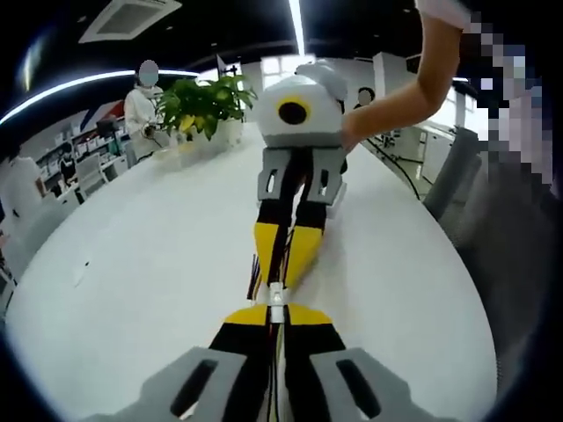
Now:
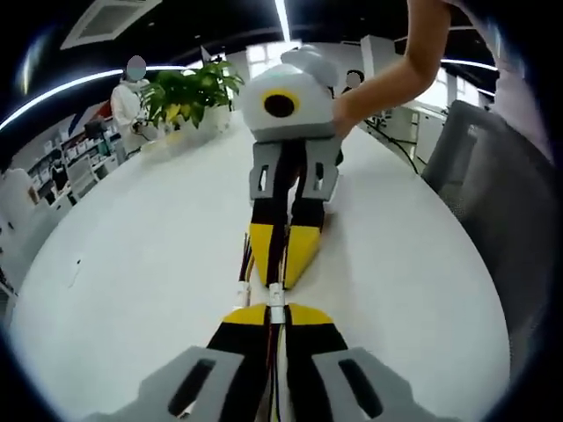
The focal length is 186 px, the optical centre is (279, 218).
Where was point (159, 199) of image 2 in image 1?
[171, 206]
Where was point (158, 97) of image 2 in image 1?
[173, 105]
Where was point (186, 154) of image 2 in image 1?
[197, 164]
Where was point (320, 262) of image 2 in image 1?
[319, 274]
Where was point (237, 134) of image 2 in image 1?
[247, 148]
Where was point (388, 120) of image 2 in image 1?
[396, 139]
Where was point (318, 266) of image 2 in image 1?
[317, 277]
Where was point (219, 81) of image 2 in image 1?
[234, 95]
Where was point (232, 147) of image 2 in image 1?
[243, 161]
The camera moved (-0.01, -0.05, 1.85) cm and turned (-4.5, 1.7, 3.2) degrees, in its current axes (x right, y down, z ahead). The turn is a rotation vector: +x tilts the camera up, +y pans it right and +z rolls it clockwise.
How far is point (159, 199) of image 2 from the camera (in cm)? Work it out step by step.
Match in image 1: (171, 206)
Lens distortion: too large to triangulate
Depth ~ 29.4 cm
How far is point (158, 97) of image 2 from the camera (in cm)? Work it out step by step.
Match in image 1: (173, 105)
Lens distortion: too large to triangulate
Depth ~ 41.8 cm
